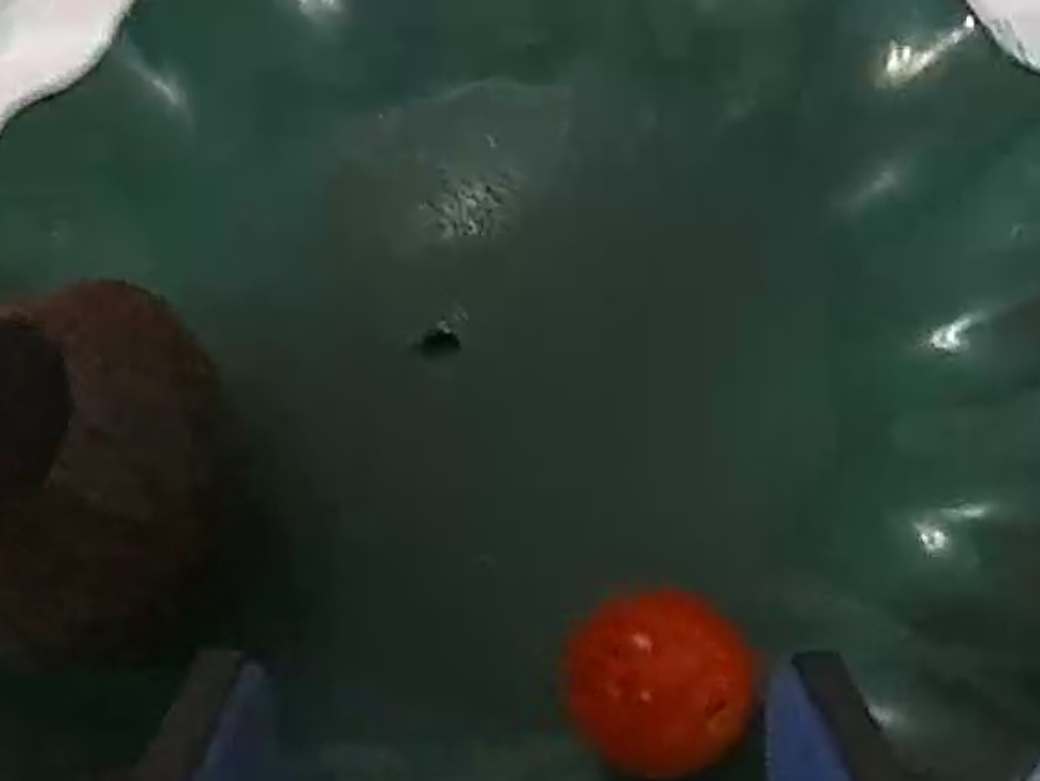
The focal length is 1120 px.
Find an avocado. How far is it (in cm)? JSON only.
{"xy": [111, 517], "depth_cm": 15.9}
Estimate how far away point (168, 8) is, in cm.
24.5
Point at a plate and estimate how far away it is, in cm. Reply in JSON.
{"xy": [607, 76], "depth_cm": 22.7}
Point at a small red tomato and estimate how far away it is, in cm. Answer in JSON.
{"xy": [662, 655], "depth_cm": 15.5}
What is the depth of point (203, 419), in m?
0.175
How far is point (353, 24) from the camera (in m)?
0.244
